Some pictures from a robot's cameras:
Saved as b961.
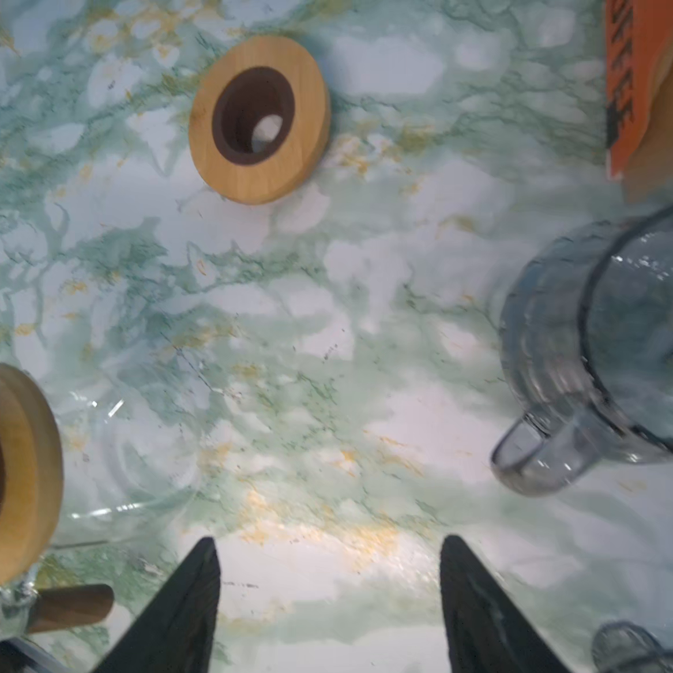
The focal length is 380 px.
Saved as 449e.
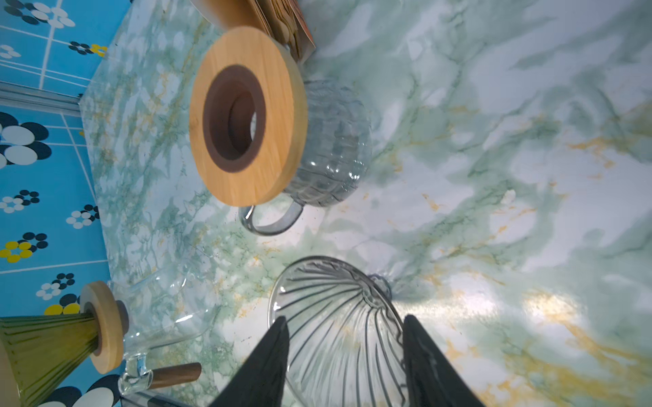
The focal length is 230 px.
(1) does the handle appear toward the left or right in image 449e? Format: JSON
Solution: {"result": "left"}
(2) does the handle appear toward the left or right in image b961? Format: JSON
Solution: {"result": "left"}
